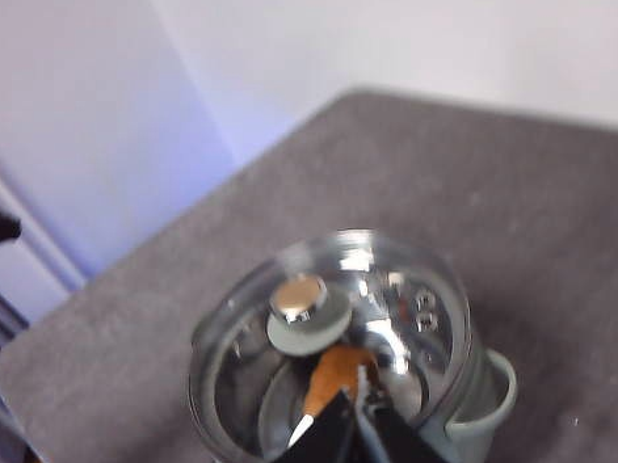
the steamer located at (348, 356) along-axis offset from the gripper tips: 34.0 centimeters
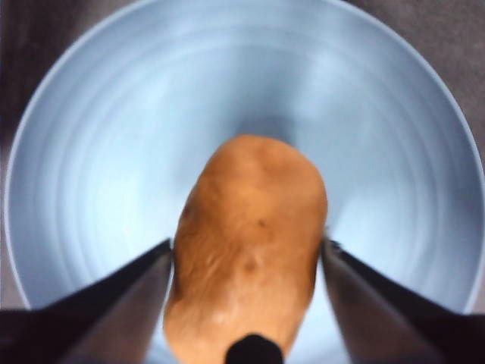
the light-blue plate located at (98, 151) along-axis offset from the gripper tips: 3.2 centimeters
